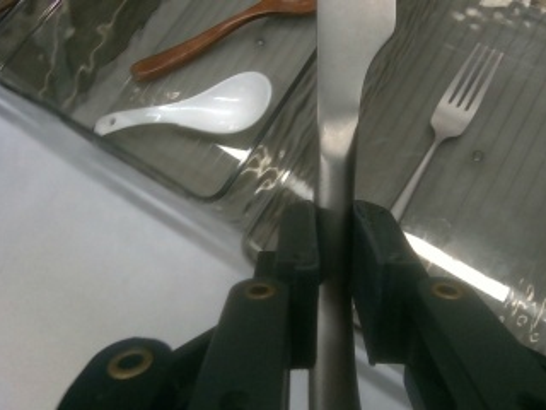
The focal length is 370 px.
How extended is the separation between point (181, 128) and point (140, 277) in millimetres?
106

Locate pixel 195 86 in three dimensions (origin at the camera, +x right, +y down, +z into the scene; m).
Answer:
(-0.057, -0.088, 0.280)

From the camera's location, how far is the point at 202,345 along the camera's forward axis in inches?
2.54

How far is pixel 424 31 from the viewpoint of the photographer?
0.843ft

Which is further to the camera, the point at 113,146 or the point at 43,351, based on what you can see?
the point at 113,146

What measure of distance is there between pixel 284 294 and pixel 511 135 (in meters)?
0.228

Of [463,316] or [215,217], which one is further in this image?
[215,217]

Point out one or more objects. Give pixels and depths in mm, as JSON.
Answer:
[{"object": "flat metal utensil handle", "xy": [335, 146], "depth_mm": 85}]

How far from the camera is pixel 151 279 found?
9.68 inches

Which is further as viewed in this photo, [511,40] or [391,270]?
[511,40]

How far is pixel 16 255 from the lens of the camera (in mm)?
268

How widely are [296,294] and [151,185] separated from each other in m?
0.217

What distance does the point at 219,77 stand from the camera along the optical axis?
279 mm

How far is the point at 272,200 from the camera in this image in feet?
0.803

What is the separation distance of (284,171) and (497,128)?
14.1 centimetres

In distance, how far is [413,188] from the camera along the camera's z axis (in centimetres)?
22.7

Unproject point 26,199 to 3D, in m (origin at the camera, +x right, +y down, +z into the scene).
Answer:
(-0.177, -0.004, 0.280)

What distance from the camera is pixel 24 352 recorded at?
0.811 ft
